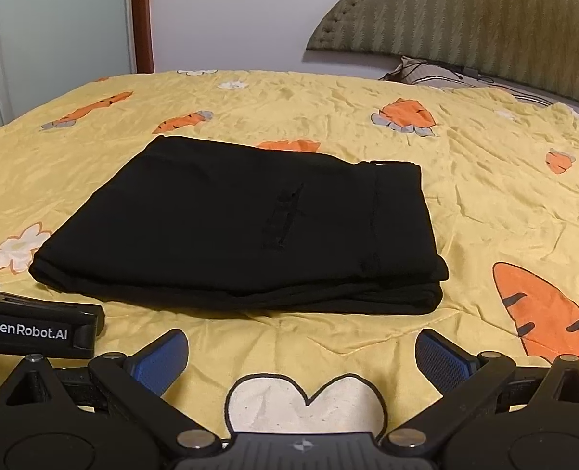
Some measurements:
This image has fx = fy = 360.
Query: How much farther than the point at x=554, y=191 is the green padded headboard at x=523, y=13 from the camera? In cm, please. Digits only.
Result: 63.7
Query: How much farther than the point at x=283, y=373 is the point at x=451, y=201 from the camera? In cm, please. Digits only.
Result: 14.2
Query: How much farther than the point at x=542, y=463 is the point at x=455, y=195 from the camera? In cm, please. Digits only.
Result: 28.8
